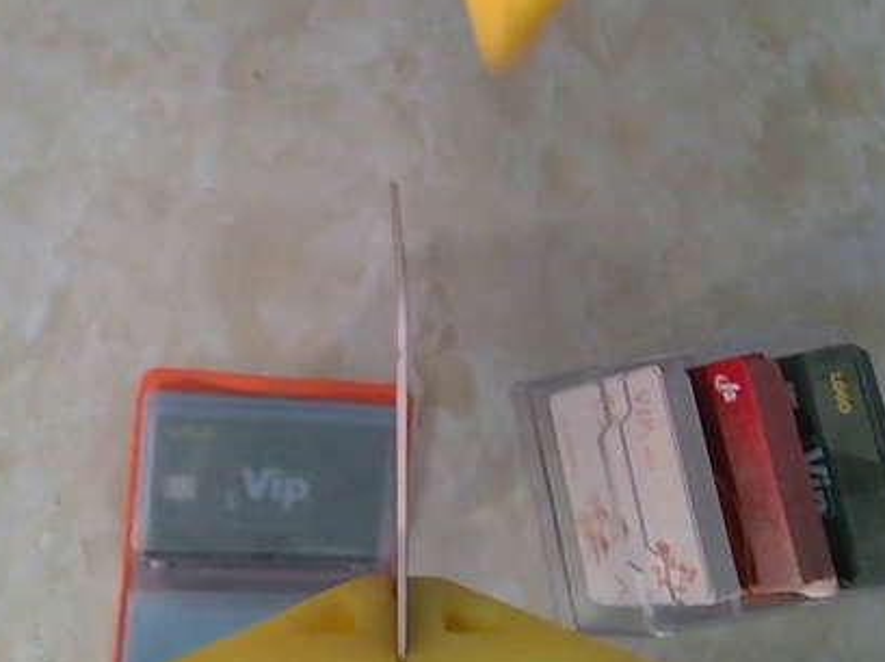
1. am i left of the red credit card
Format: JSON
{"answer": true}
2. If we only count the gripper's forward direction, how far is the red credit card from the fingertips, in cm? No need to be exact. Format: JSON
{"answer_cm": 18}
